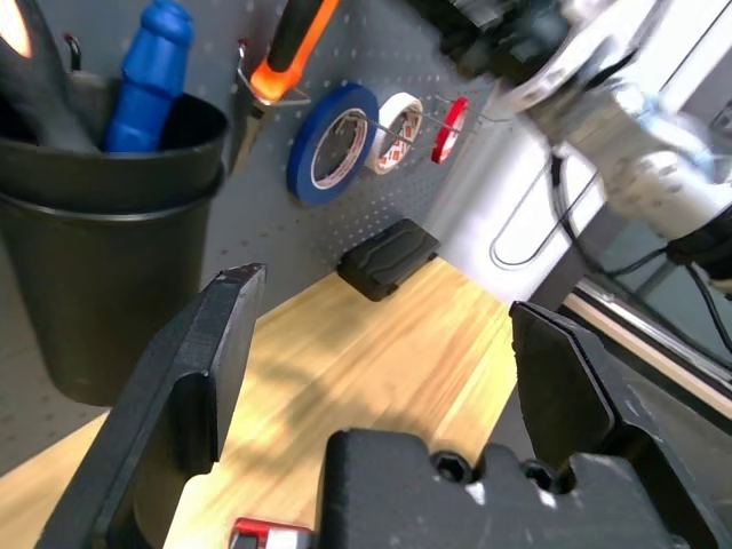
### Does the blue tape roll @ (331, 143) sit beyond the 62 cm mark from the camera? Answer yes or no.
no

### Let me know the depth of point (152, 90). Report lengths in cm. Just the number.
17.1

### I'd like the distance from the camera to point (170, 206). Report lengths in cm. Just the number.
14.5

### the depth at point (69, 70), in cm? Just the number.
19.9

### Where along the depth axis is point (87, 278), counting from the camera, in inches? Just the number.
5.8

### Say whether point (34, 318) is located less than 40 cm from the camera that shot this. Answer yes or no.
yes

